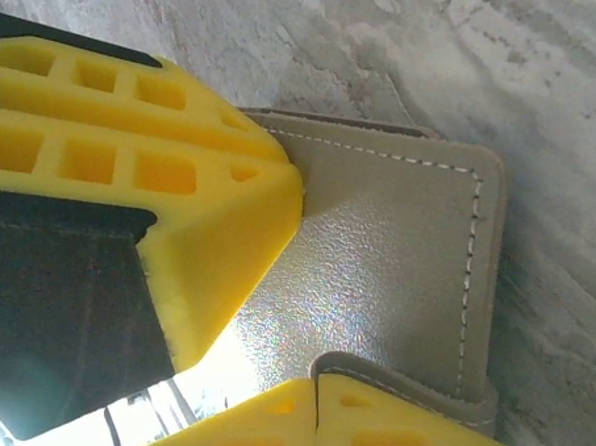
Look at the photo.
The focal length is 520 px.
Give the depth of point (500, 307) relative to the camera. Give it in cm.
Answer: 9.0
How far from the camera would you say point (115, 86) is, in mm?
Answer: 99
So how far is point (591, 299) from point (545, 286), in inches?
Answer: 0.3
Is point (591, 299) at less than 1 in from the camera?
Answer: No
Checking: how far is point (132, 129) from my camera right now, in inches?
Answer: 3.8
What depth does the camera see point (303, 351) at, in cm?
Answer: 12.0
